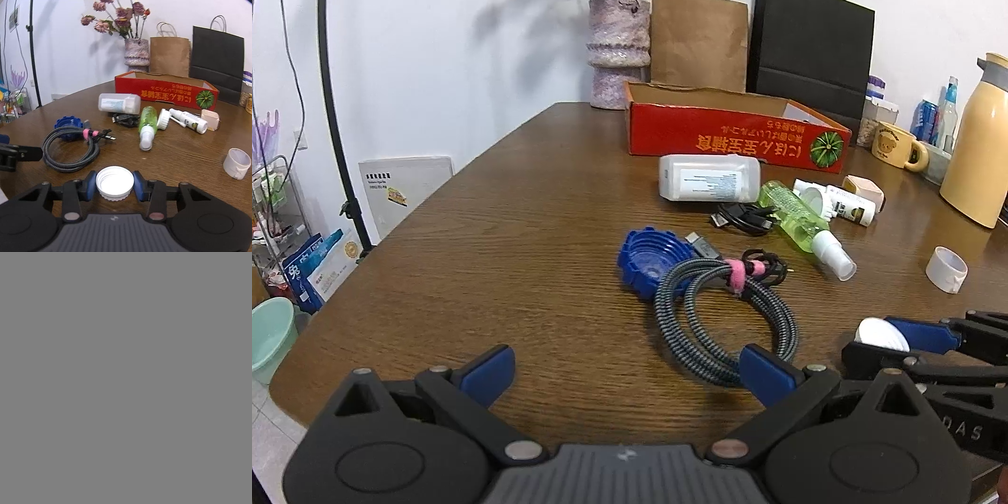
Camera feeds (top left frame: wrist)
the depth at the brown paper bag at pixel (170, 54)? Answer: 63.3 centimetres
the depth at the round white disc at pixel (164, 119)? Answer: 26.1 centimetres
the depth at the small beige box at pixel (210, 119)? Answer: 27.9 centimetres
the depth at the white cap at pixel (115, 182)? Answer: 12.7 centimetres
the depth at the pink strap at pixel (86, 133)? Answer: 22.5 centimetres
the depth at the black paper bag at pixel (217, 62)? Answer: 49.8 centimetres
